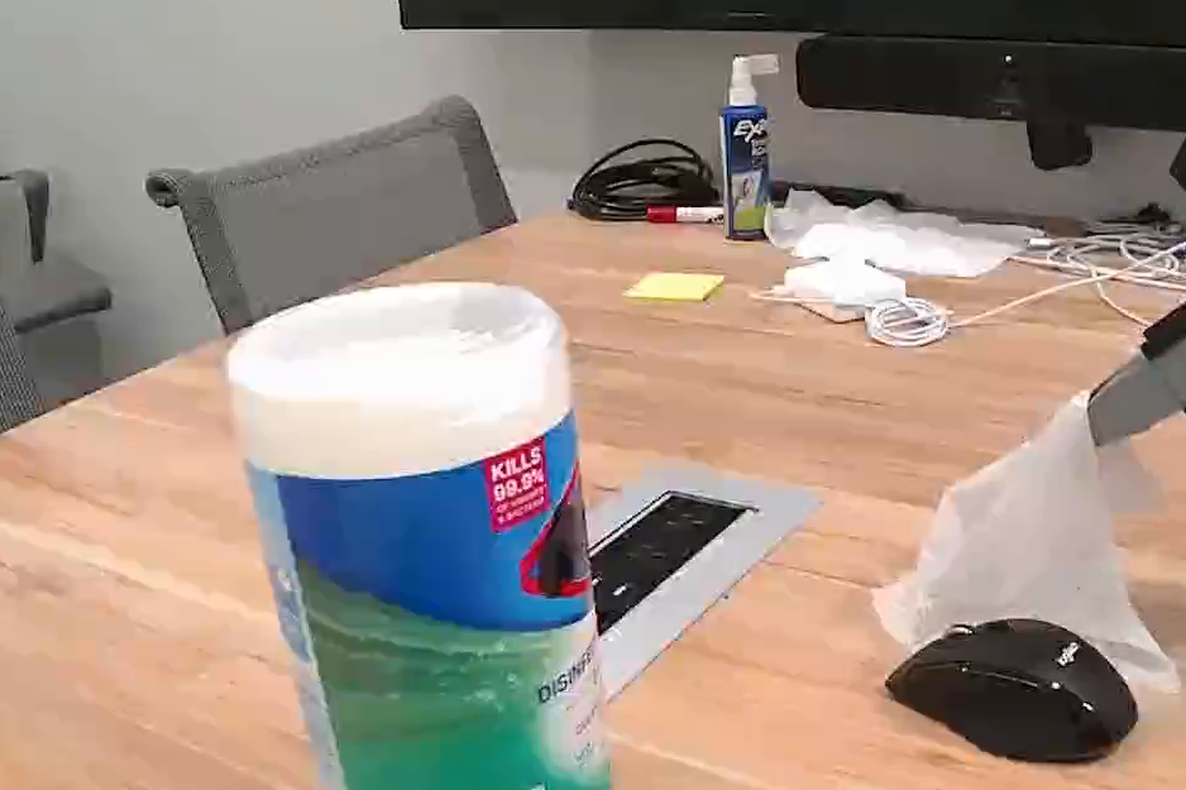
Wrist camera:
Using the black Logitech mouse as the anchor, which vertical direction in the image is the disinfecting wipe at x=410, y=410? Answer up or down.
up
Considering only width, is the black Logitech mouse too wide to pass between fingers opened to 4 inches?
No.
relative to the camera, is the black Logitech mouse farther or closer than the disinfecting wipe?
farther
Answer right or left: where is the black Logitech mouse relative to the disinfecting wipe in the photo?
right
